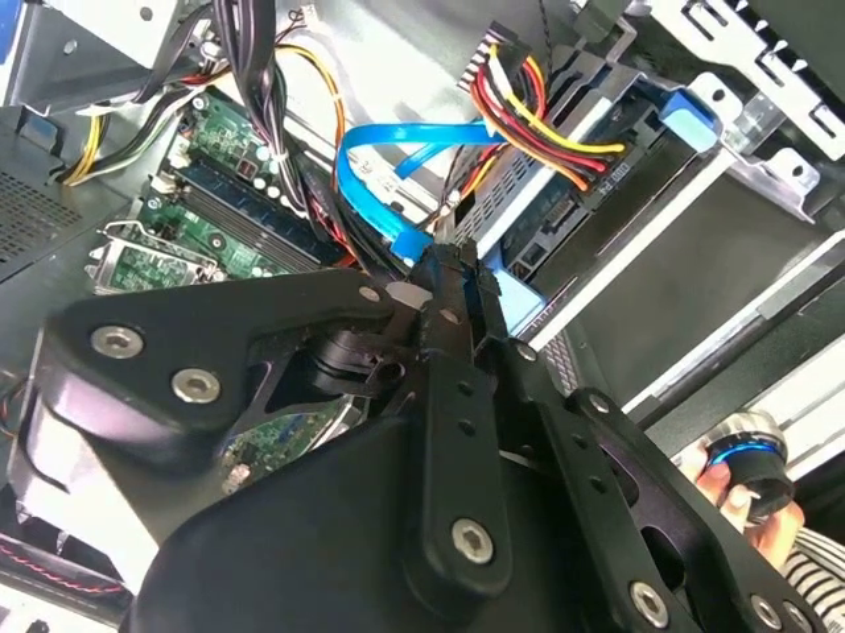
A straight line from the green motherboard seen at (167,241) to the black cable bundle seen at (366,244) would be 14.6 centimetres long.
